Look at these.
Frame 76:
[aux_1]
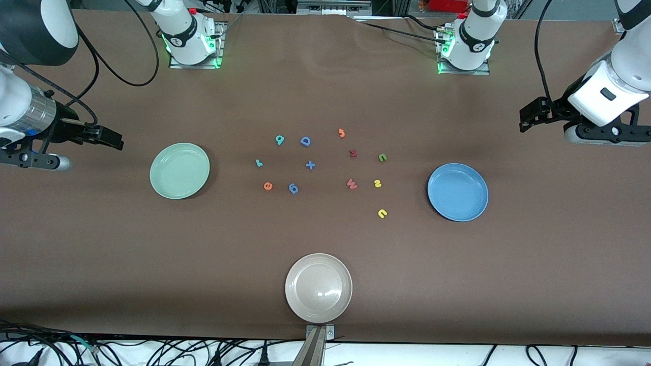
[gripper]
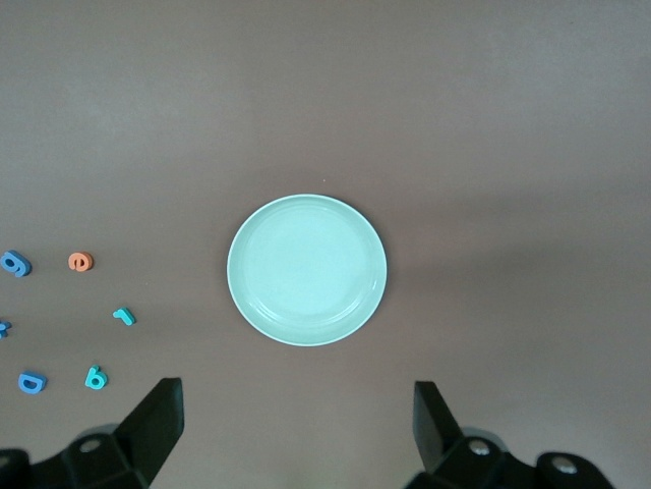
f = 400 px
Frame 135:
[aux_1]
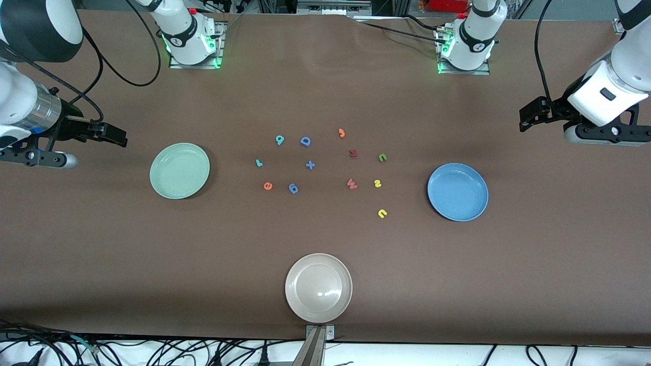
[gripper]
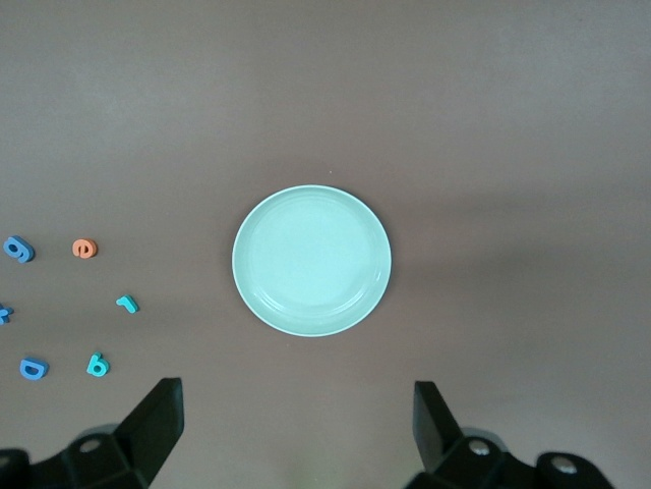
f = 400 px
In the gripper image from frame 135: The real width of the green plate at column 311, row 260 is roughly 20.0 cm.
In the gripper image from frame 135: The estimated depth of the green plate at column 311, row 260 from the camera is 51.2 cm.
